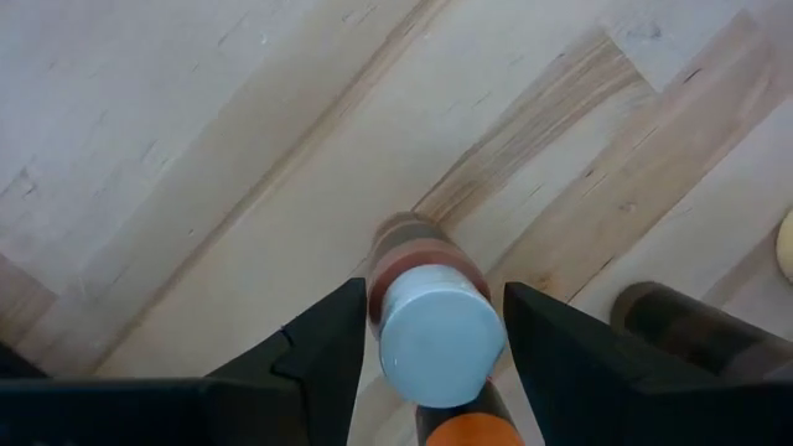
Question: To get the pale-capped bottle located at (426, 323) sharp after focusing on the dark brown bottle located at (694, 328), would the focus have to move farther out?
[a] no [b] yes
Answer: [a] no

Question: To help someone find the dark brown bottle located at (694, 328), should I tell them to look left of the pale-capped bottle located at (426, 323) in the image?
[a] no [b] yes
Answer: [a] no

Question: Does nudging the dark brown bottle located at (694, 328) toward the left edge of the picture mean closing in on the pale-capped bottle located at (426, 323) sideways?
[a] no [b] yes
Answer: [b] yes

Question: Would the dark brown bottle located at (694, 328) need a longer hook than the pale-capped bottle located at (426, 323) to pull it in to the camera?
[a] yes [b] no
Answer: [a] yes

